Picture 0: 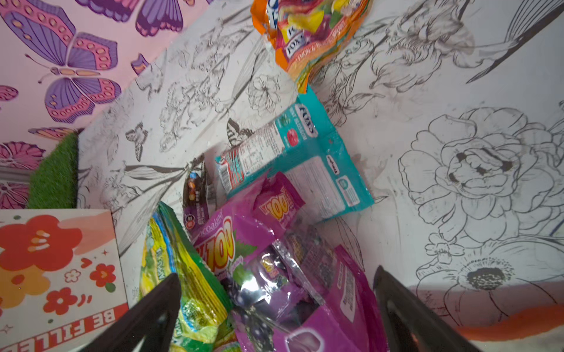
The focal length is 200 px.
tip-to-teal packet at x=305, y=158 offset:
2.7 cm to the right, 0.9 cm up, 12.7 cm forward
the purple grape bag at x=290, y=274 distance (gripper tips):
4.8 cm
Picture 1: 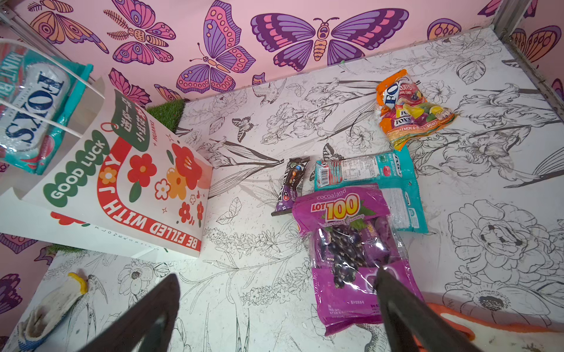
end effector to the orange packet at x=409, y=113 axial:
29.3 cm
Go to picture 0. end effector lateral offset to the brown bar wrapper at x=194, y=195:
11.7 cm to the left
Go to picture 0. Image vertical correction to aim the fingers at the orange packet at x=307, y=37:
up
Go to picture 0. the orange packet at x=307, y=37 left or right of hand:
right
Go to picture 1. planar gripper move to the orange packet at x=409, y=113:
22.8 cm to the right, 2.0 cm up
